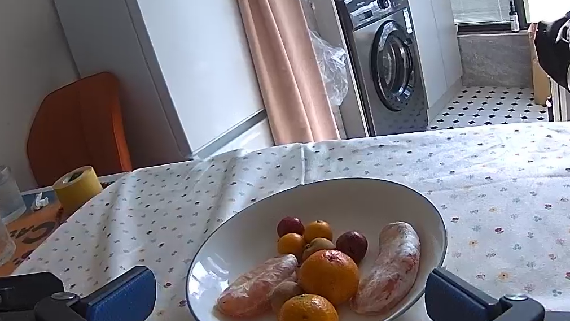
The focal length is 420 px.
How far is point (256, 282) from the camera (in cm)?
31.5
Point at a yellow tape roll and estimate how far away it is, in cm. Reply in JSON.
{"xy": [79, 185], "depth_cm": 63.3}
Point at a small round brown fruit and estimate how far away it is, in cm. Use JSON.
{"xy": [353, 243], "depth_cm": 33.5}
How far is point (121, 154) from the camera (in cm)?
115.5
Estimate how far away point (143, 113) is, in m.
1.22
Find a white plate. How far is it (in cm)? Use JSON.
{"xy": [365, 205], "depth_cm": 38.4}
